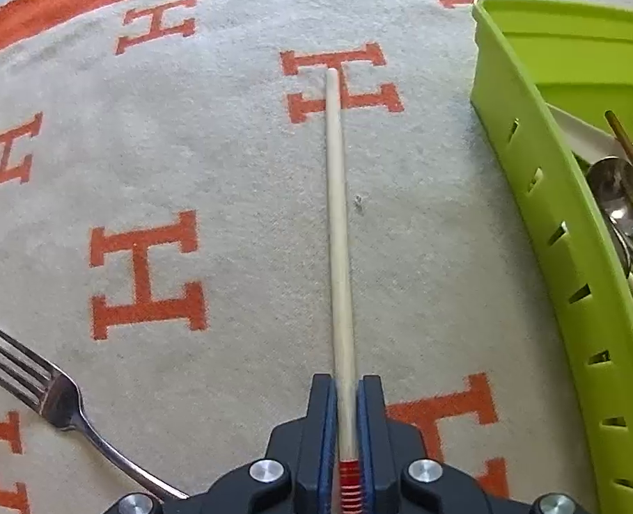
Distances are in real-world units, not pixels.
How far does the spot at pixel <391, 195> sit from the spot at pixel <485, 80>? Estimated: 58 millimeters.
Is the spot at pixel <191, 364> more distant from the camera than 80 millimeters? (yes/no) Yes.
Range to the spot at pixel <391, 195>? It's 149 millimeters away.
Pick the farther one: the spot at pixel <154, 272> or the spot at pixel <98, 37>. The spot at pixel <98, 37>, I'd say.
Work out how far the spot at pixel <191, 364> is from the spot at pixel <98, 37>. They're about 194 millimeters apart.
